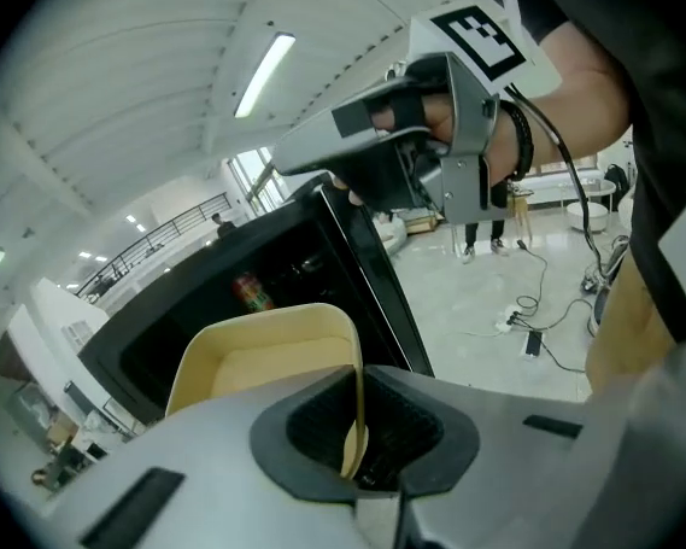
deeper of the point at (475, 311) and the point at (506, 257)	point at (506, 257)
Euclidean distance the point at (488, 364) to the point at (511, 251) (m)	1.359
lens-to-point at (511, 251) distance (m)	1.460
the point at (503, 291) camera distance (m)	1.179
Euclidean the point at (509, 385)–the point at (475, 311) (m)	0.628
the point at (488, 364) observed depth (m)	0.830
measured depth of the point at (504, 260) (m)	1.433
